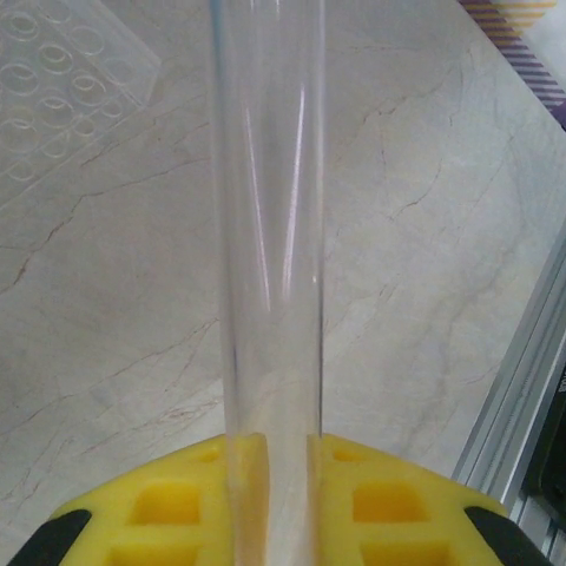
(1) How much distance separates the camera from the tube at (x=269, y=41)? Report lengths in centimetres.
Solution: 27.5
(2) in the cam frame, jaws up or down toward the tube
Solution: up
